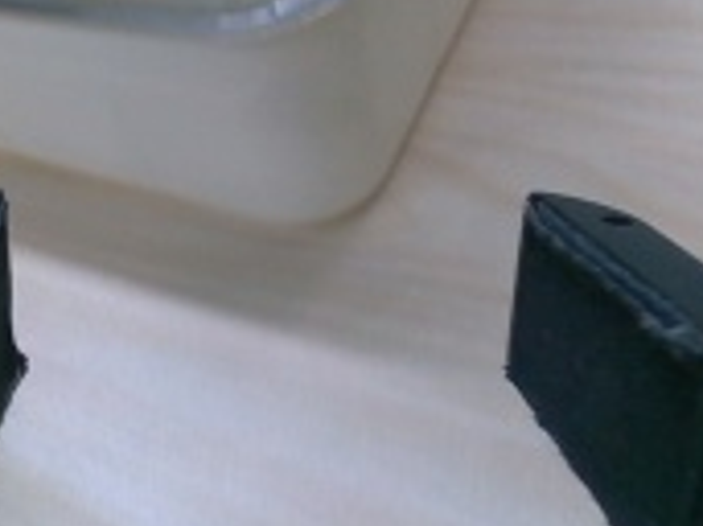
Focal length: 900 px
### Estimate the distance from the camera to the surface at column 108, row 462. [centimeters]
Somewhere near 21cm.

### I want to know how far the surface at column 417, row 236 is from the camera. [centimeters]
23cm.

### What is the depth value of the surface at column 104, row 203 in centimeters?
25cm from the camera.

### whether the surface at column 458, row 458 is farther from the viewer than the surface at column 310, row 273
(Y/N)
N

